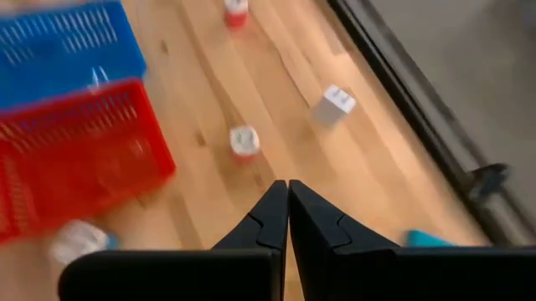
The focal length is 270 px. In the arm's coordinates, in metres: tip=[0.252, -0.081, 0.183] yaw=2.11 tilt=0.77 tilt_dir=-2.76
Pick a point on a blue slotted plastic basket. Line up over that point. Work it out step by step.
Blue slotted plastic basket: at (69, 48)
Where the gripper would land: (249, 237)
Error right in the image ≈ -0.225 m
Error up in the image ≈ 0.212 m
Image right, in the arm's axes = (cos(yaw), sin(yaw)) = (cos(2.11), sin(2.11)) = (-0.513, 0.858)
Image up, in the arm's axes = (-sin(yaw), cos(yaw)) = (-0.858, -0.513)
Move = error right × image right + error up × image up = -0.225 × (-0.513, 0.858) + 0.212 × (-0.858, -0.513) = (-0.066, -0.302) m
Goal = tip + move = (0.252, -0.081) + (-0.066, -0.302) = (0.186, -0.383) m
Length of the move = √((-0.066)² + (-0.302)²) = 0.309 m
Lined up already (within 0.02 m)? 0.309 ≥ 0.02, so no
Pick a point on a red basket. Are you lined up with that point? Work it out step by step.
Red basket: at (86, 155)
Where the gripper would land: (249, 237)
Error right in the image ≈ -0.178 m
Error up in the image ≈ 0.080 m
Image right, in the arm's axes = (cos(yaw), sin(yaw)) = (cos(2.11), sin(2.11)) = (-0.513, 0.858)
Image up, in the arm's axes = (-sin(yaw), cos(yaw)) = (-0.858, -0.513)
Move = error right × image right + error up × image up = -0.178 × (-0.513, 0.858) + 0.080 × (-0.858, -0.513) = (0.023, -0.194) m
Goal = tip + move = (0.252, -0.081) + (0.023, -0.194) = (0.275, -0.275) m
Length of the move = √(0.023² + (-0.194)²) = 0.195 m
Lined up (within 0.02 m)? 0.195 ≥ 0.02, so no
